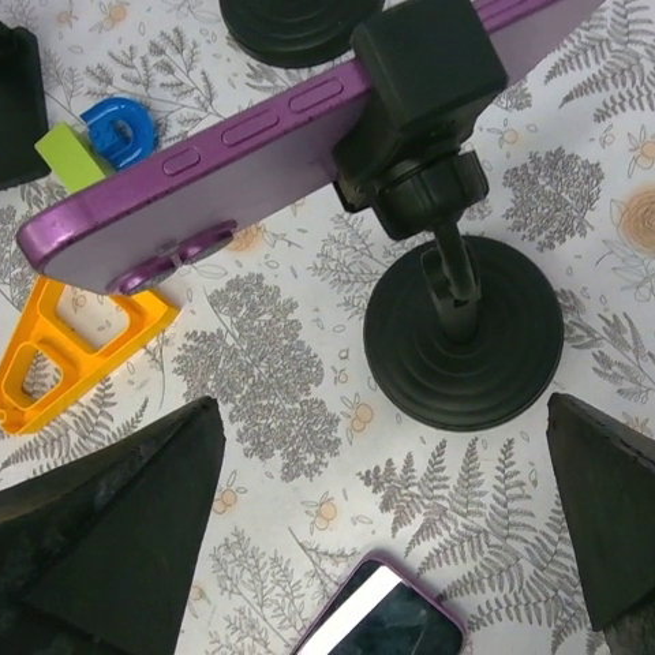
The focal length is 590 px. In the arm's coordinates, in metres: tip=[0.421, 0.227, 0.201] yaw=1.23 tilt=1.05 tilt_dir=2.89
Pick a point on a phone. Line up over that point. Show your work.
Phone: pixel (254, 158)
Where the gripper would land: (438, 421)
Gap right in the image ~ -0.018 m
Gap up in the image ~ 0.047 m
Image right, in the arm's axes = (cos(yaw), sin(yaw)) = (cos(1.23), sin(1.23)) = (0.334, 0.942)
Image up, in the arm's axes = (-sin(yaw), cos(yaw)) = (-0.942, 0.334)
Move = gap right * image right + gap up * image up = -0.018 * (0.334, 0.942) + 0.047 * (-0.942, 0.334) = (-0.050, -0.001) m
Goal = tip + move = (0.421, 0.227) + (-0.050, -0.001) = (0.371, 0.226) m
Length of the move = sqrt((-0.050)**2 + (-0.001)**2) = 0.050 m
Lined up already (within 0.02 m)? 0.050 >= 0.02, so no
